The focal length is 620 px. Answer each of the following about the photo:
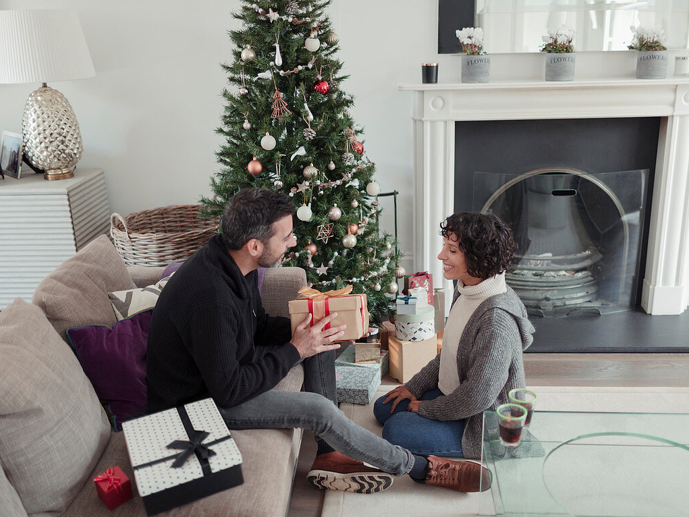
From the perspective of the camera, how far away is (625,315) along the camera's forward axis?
327 cm

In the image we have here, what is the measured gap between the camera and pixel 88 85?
324 centimetres

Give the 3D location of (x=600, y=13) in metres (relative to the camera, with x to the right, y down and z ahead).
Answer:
(1.21, -1.16, 2.92)

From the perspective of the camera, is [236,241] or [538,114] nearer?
[236,241]

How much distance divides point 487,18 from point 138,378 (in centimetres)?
229

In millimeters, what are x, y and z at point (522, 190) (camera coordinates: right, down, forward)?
(926, -353, 3204)

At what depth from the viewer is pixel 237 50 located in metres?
2.49

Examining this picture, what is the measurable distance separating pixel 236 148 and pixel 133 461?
1441mm

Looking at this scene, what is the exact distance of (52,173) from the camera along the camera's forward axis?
3.08m

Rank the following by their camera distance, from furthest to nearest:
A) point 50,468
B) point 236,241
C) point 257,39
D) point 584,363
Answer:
point 584,363, point 257,39, point 236,241, point 50,468

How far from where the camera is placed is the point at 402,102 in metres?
3.15

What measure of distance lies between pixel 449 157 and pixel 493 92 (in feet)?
1.22

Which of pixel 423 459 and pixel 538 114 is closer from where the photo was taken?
pixel 423 459

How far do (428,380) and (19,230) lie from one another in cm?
214

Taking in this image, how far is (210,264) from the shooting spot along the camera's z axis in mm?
1722

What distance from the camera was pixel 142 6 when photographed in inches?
122

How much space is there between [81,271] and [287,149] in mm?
954

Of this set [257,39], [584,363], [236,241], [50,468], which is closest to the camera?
[50,468]

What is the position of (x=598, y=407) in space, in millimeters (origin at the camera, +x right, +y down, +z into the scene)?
(1036, 610, 2514)

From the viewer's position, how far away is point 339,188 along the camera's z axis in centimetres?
261

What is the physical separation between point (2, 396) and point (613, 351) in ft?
8.50

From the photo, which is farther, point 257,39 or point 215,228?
point 215,228

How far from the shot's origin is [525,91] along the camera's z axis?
2934 mm
